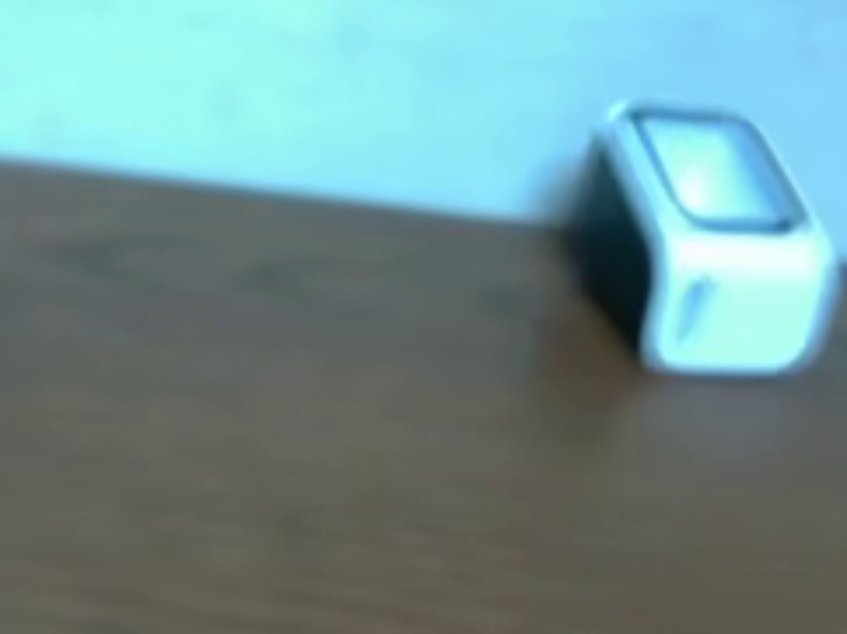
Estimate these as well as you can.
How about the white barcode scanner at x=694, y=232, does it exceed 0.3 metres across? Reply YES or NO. NO
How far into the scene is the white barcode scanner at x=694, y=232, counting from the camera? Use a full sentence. The distance from the camera to the white barcode scanner at x=694, y=232 is 49.7 centimetres.
